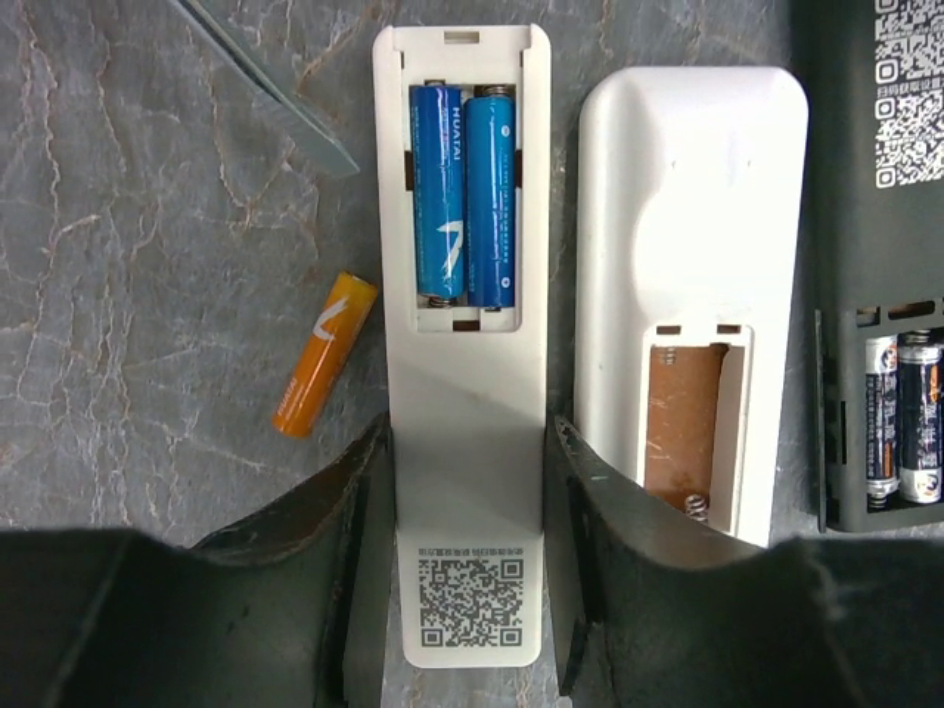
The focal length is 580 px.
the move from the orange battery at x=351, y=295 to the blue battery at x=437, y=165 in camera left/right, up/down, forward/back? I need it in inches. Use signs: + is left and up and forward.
[-0.8, 1.0, -0.7]
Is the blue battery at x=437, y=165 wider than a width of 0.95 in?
Nope.
